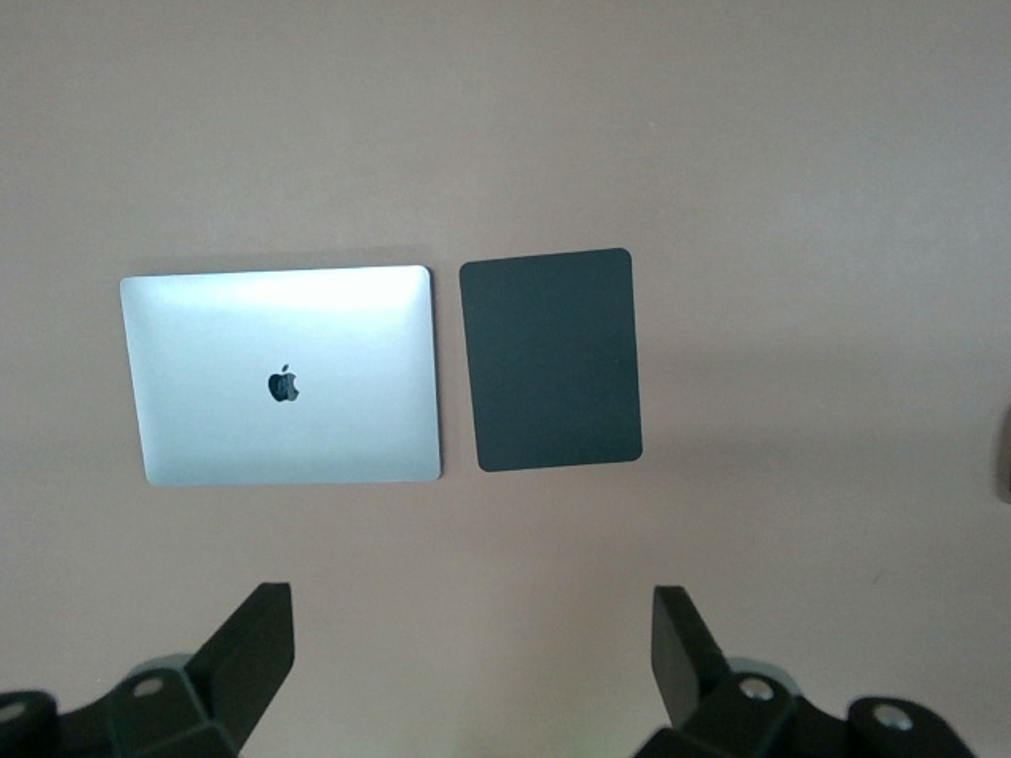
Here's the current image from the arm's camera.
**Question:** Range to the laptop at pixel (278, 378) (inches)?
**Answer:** Roughly 23.6in.

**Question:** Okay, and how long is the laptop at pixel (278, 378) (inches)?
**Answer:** Roughly 12.0in.

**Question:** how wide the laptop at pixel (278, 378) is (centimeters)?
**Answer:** Roughly 21.0cm.

